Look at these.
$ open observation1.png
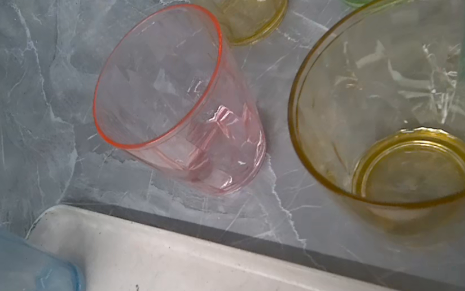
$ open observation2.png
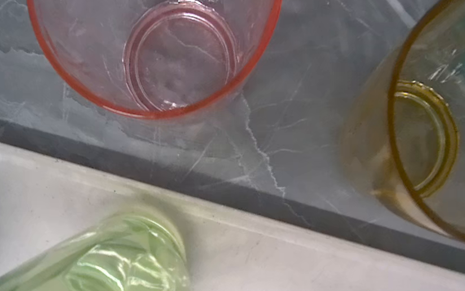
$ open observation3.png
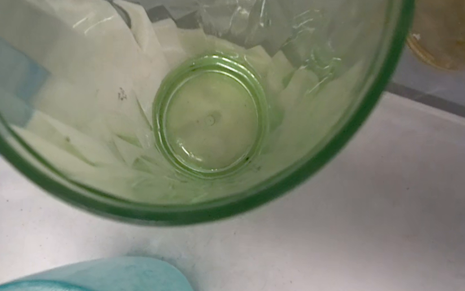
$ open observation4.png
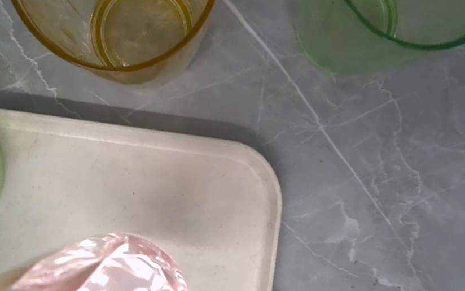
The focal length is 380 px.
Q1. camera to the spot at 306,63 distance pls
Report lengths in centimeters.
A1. about 25.1 cm

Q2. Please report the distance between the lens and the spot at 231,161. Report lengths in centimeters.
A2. about 23.8 cm

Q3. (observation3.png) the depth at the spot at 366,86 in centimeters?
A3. about 6.7 cm

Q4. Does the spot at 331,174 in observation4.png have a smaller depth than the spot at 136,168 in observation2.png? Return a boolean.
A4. false

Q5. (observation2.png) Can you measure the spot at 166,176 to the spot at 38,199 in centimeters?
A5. about 7.3 cm

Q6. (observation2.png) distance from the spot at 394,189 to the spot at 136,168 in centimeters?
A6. about 13.4 cm

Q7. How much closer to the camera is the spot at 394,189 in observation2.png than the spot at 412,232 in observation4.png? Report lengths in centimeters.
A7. 11.2 cm

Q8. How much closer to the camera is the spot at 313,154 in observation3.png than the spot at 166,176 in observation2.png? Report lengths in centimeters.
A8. 14.8 cm

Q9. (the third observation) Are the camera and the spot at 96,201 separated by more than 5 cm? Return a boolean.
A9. true

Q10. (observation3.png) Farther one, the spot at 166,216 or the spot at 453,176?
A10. the spot at 453,176

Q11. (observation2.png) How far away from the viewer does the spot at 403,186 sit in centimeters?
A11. about 12.8 cm

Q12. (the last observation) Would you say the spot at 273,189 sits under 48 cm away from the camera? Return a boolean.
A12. true

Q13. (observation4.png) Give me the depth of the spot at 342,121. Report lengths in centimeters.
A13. about 25.1 cm

